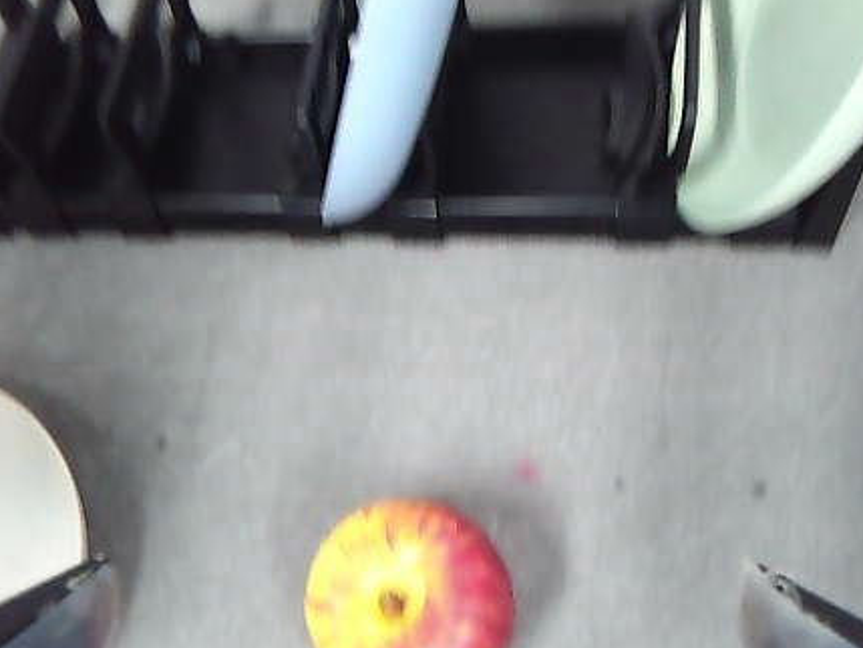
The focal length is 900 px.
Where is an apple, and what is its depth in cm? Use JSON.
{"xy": [407, 602], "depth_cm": 29.3}
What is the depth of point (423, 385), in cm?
38.7
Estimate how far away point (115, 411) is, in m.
0.404
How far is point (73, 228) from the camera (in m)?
0.437
